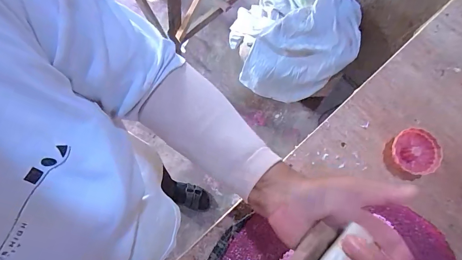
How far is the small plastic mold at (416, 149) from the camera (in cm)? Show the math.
Edges: (390, 152), (442, 152)
Physical size ≈ 6.9 cm
Size in the image = 442 - 390 = 52 px
Focal length ≈ 300 px
Distance from the camera = focal length · physical size / size in the image = 300 · 6.9 / 52 = 39.8 cm
